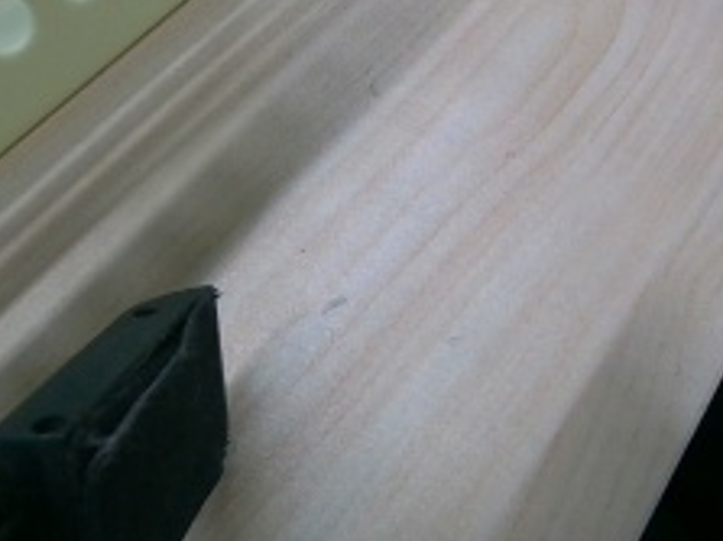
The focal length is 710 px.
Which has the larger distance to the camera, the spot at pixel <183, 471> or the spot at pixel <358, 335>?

spot at pixel <358, 335>

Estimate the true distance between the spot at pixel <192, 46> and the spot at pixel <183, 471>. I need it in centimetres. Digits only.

9.1

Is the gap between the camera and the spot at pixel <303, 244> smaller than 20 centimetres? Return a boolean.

true

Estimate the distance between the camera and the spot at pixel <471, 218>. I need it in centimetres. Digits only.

12.4

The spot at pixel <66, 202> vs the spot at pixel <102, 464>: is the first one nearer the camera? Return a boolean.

false

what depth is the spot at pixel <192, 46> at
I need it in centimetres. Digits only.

14.2

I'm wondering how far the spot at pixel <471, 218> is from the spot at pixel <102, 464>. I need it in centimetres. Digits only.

7.8

